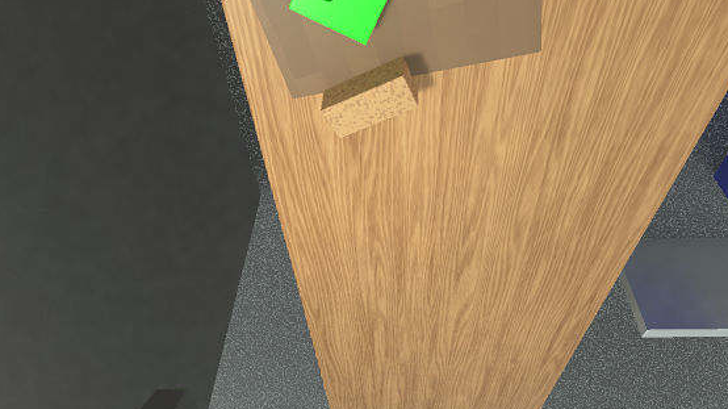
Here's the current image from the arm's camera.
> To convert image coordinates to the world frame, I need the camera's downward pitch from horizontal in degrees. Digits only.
45
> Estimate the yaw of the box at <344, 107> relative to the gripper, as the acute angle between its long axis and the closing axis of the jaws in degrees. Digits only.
24
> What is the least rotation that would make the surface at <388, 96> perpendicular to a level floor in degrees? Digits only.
90
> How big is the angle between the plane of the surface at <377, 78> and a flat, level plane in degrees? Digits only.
89
